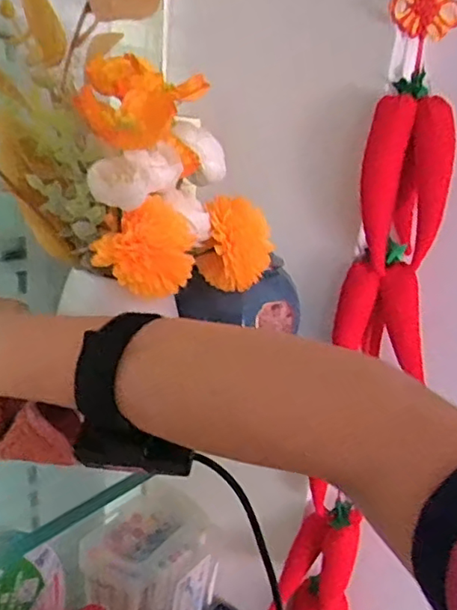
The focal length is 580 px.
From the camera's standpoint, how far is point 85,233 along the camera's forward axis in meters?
0.38

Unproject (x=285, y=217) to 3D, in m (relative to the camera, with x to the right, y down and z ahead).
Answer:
(0.057, -0.083, 0.588)

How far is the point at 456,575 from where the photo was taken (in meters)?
0.21

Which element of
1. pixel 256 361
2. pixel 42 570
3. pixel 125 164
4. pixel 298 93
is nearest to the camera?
pixel 256 361

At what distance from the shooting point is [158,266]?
38.0cm

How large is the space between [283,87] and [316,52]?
39 millimetres

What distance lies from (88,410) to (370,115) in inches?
13.82

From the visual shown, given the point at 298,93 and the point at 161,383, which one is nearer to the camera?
the point at 161,383

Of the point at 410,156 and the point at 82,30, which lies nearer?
the point at 82,30

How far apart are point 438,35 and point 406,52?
0.090 ft

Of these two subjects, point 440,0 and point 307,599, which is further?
point 307,599

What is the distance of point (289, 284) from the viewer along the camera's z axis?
51.4cm

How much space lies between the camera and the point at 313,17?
0.54m

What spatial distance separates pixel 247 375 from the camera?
27.1 centimetres

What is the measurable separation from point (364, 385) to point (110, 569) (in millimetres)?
482

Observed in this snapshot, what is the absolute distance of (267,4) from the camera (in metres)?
0.56

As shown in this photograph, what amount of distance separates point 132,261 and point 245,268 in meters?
0.10

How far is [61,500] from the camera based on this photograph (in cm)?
66.2

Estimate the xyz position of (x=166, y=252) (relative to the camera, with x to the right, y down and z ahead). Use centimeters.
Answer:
(-3.9, -3.1, 38.3)

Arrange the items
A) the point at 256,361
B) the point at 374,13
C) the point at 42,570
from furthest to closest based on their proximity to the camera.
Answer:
1. the point at 42,570
2. the point at 374,13
3. the point at 256,361

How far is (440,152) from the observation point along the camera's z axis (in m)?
0.50

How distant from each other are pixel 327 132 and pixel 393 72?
0.07 m

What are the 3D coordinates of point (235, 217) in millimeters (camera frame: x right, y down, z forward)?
(5, -61, 437)
